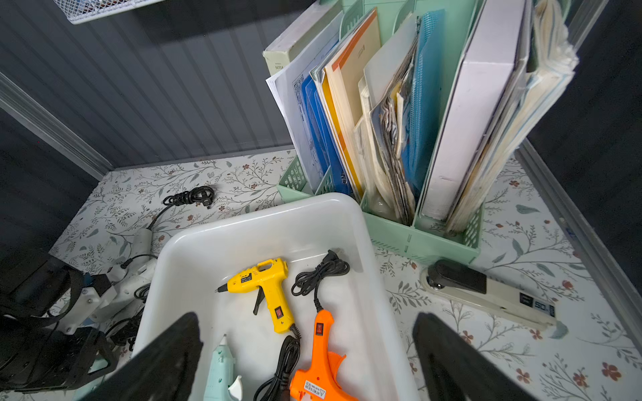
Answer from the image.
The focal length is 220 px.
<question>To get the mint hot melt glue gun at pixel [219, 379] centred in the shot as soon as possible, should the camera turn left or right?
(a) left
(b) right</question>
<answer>a</answer>
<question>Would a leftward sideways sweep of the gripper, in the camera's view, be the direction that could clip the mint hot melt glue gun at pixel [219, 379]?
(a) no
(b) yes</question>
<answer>b</answer>
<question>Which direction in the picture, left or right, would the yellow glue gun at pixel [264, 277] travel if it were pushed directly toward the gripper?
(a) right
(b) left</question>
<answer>a</answer>
